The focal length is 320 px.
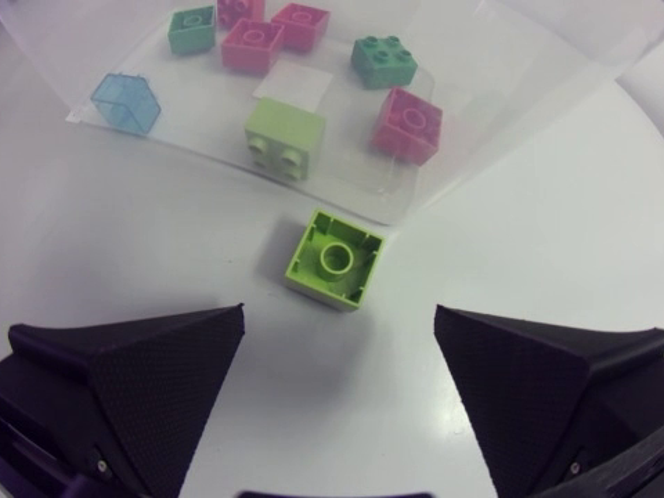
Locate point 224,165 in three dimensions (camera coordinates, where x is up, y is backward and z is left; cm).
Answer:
(4.3, -15.4, 5.6)

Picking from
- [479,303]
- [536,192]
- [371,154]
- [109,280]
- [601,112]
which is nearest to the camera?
[371,154]

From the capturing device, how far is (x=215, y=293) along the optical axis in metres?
0.135

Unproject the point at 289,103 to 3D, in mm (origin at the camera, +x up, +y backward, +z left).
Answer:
(46, -92, 14)

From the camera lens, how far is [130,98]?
11.3 centimetres

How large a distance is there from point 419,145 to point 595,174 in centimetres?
23.8

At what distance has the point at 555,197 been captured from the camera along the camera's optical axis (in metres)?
0.183

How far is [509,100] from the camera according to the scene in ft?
0.194

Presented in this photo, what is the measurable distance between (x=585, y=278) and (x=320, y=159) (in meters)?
0.196

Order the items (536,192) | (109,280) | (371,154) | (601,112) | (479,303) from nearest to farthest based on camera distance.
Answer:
(371,154), (109,280), (479,303), (536,192), (601,112)

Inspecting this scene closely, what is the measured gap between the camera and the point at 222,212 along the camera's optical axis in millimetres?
146

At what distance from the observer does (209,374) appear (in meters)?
0.082

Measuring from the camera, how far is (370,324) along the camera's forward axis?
0.460 ft

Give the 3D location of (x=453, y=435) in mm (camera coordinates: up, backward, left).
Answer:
(-93, -128, -58)

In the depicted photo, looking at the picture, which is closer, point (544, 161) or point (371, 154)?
point (371, 154)

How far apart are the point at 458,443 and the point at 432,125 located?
145mm

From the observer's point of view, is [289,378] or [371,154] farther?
[289,378]

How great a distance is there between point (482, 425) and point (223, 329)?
0.082m

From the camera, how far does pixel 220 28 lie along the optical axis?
0.211 feet

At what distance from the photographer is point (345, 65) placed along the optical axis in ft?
0.226

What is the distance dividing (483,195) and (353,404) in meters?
0.137
